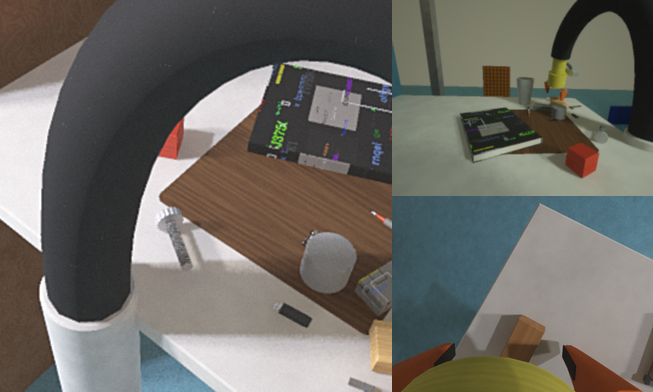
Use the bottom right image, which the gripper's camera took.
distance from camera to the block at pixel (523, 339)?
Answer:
10.5 cm
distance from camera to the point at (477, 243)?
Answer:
104.9 cm
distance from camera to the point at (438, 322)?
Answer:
113.5 cm
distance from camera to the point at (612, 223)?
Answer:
85.6 cm
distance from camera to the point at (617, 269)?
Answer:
10.7 cm
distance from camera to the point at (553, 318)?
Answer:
11.8 cm
